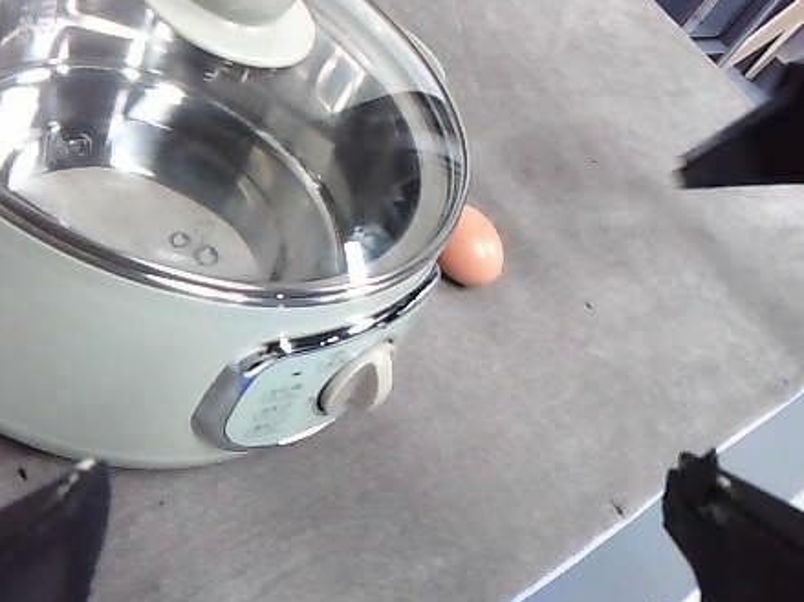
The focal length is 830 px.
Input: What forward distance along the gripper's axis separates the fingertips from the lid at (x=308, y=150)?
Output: 12.5 inches
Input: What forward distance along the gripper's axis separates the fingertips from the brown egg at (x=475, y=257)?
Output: 15.6 inches
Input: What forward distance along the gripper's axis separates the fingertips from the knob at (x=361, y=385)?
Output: 7.5 inches
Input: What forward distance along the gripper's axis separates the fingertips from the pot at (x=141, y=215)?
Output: 12.5 inches
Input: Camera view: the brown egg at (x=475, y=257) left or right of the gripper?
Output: right
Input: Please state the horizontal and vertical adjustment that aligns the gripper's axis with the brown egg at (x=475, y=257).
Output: 2.1 inches right, 3.1 inches down
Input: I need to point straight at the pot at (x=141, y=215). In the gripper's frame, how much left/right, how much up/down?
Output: 5.2 inches left, 1.2 inches down
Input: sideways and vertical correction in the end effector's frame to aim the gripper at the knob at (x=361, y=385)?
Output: 0.5 inches left, 2.8 inches down
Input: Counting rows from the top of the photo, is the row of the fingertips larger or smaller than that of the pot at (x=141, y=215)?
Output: larger
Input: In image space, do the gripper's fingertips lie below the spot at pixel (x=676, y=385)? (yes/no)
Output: yes
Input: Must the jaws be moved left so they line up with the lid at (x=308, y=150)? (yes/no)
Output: yes
